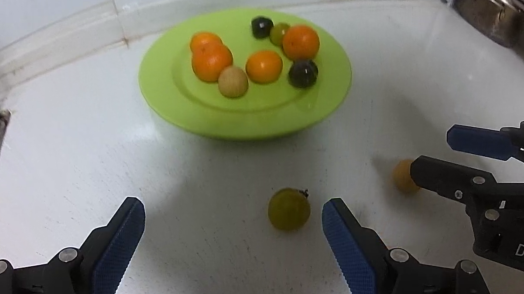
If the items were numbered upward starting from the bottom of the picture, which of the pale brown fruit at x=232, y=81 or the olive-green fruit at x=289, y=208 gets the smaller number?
the olive-green fruit
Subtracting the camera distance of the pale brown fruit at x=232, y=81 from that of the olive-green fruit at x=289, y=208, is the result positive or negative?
negative
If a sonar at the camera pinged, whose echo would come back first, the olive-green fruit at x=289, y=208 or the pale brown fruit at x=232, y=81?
the olive-green fruit
